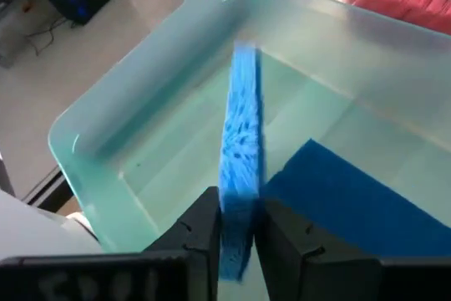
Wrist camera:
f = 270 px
What's the horizontal offset of the darker blue sponge at pixel (362, 219) from the tool tip in this view?
1: right 7.2 cm
2: left 7.2 cm
1: right 7.2 cm
Robot, how far forward along the gripper's axis is the darker blue sponge at pixel (362, 219) from your fingertips?
1: 1.5 cm
2: 0.7 cm
3: 3.2 cm
4: 6.8 cm
3: 3.2 cm
